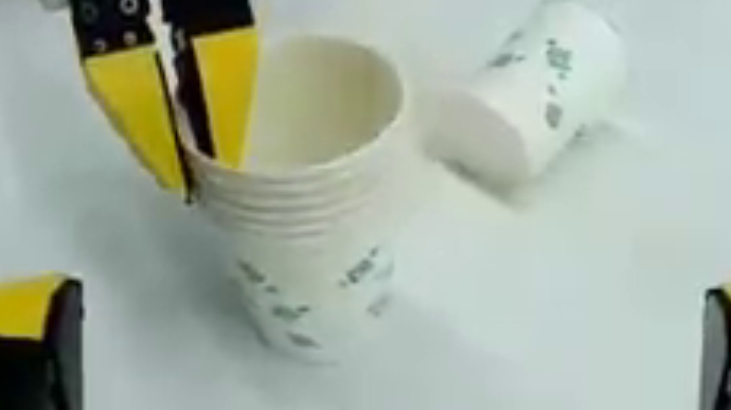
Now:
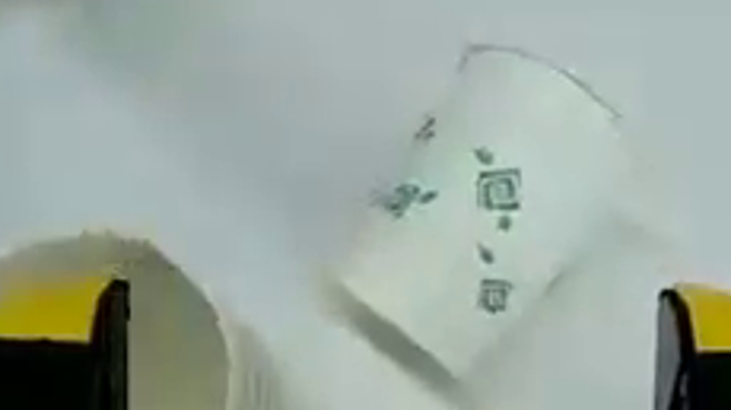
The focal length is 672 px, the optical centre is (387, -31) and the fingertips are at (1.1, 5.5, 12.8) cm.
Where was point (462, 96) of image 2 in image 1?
[541, 17]
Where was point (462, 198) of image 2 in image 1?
[538, 60]
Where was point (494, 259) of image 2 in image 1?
[555, 93]
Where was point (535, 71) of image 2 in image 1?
[582, 10]
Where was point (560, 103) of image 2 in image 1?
[597, 29]
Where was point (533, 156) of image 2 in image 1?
[579, 47]
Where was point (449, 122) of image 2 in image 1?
[531, 30]
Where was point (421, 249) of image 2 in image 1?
[512, 82]
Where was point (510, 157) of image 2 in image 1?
[566, 45]
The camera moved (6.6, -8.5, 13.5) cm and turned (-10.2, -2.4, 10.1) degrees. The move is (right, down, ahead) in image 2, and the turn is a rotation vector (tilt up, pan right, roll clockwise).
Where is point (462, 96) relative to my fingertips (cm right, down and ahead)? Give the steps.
Match in image 1: (541, 17)
Lens distortion: small
Without the rotation = (541, 17) rotated by (10.2, 2.4, -10.1) degrees = (568, -133)
Disparity in y = -133 - 96 = -229 px
Pixels from centre = -133 - (-31) = -102 px
Depth = (focal length × move down - pixels from centre × move ahead) / disparity = (672 × (-8.5) - (-102) × 13.5) / (-229) = (-5712 - (-1377)) / (-229) = -4335 / (-229) = 18.9 cm
Right of the camera = (x - centre x) × depth / focal length = (462 - 387) × 18.9 / 672 = 2.1 cm
Down from the camera = (y - centre y) × depth / focal length = (96 - (-31)) × 18.9 / 672 = 3.6 cm
Offset = (right, down, depth) - fingertips = (2.1, 3.6, 18.9) - (1.1, 5.5, 12.8) = (1.0, -1.9, 6.1) cm
Would closing now pinch that exact spot? no
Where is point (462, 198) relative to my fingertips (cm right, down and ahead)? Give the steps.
Match in image 1: (538, 60)
Lens distortion: small
Without the rotation = (538, 60) rotated by (10.2, 2.4, -10.1) degrees = (570, -90)
Disparity in y = -90 - 198 = -288 px
Pixels from centre = -90 - (-31) = -59 px
Depth = (focal length × move down - pixels from centre × move ahead) / disparity = (672 × (-8.5) - (-59) × 13.5) / (-288) = (-5712 - (-796.5)) / (-288) = -4915.5 / (-288) = 17.1 cm
Right of the camera ≈ 2.0 cm
Down from the camera ≈ 6.1 cm
Offset = (right, down, depth) - fingertips = (2.0, 6.1, 17.1) - (1.1, 5.5, 12.8) = (0.9, 0.6, 4.3) cm
Would closing now pinch that exact spot? no
